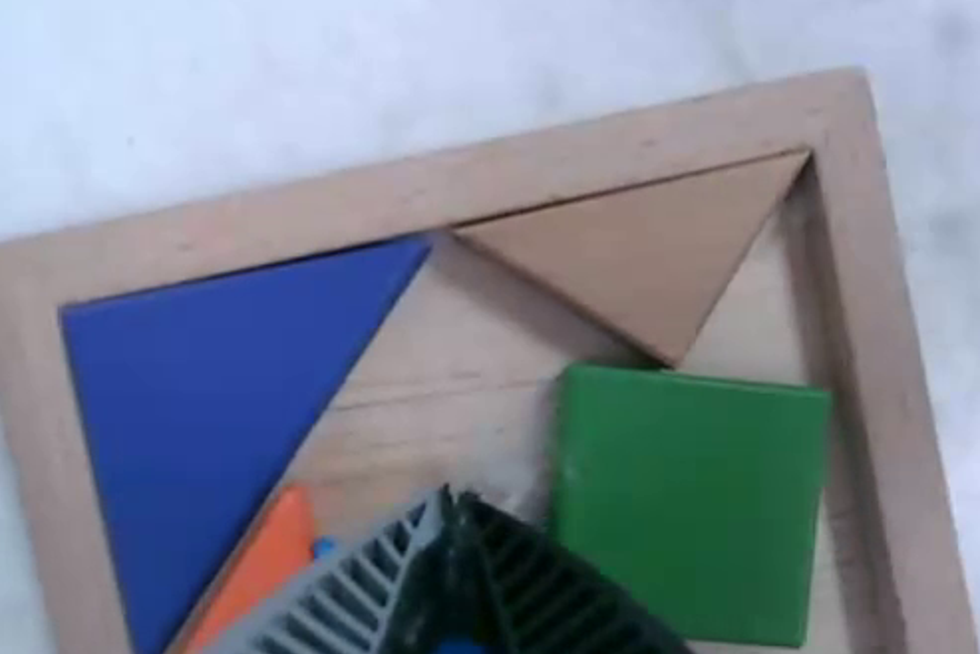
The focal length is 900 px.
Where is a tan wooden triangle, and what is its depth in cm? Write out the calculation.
Position in the image: (633, 261)
Opposite edges: (630, 188), (669, 362)
Span in the image = sqrt((669 - 630)^2 + (362 - 188)^2) = 178 px
True span ≈ 2.1 cm
Distance = focal length * true span / span in the image = 900 * 2.1 / 178 = 10.6 cm
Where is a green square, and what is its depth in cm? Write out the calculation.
Position in the image: (694, 497)
Opposite edges: (552, 490), (818, 520)
Span in the image = sqrt((818 - 552)^2 + (520 - 490)^2) = 268 px
True span ≈ 3.2 cm
Distance = focal length * true span / span in the image = 900 * 3.2 / 268 = 10.7 cm
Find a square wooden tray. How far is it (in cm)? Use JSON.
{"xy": [873, 340], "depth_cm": 11.0}
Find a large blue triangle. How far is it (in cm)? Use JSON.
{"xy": [205, 398], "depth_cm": 10.5}
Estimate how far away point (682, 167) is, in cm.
10.8
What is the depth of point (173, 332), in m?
0.104
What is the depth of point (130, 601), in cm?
10.6
